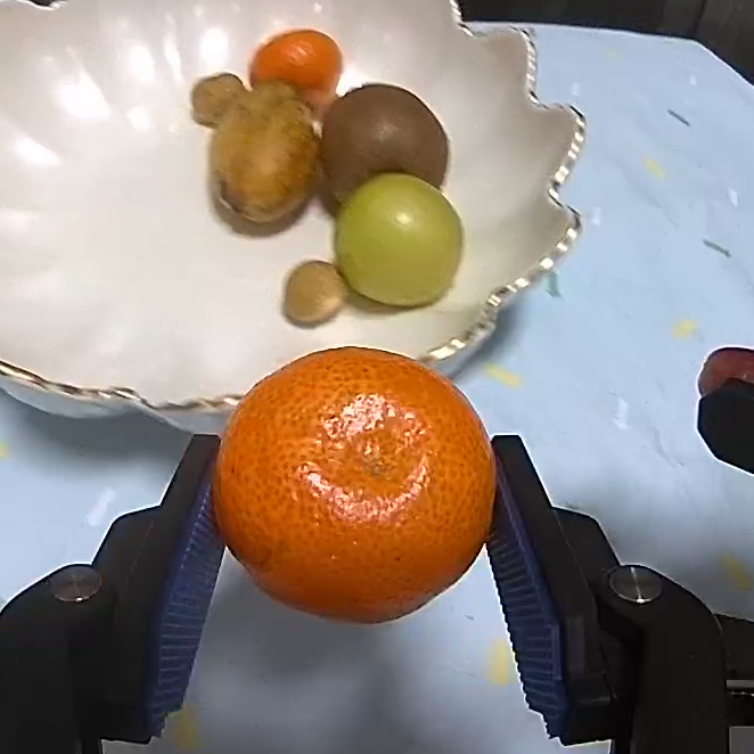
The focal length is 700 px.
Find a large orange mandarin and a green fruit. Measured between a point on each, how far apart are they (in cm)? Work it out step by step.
Large orange mandarin: pixel (352, 494), depth ≈ 9.3 cm
Green fruit: pixel (396, 227), depth ≈ 24.3 cm
Gap across the image ≈ 4.9 cm
Depth gap = 24.3 − 9.3 = 15.0 cm
Straight-line distance = √(gap across the image² + depth gap²) = √(4.9² + 15.0²) = 15.8 cm
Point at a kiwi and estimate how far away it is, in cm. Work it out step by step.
Location: (377, 129)
Edges: (323, 150), (443, 128)
Span in pixels = √((443 − 323)² + (150 − 128)²) = 122 px
Physical span ≈ 5.0 cm
Distance from the camera = focal length × physical span ÷ span in pixels = 700 × 5.0 ÷ 122 = 28.7 cm
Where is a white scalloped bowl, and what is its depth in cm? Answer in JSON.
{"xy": [42, 191], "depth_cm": 29.7}
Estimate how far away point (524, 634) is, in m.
0.084
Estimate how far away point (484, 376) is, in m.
0.264
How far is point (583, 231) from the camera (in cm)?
32.0
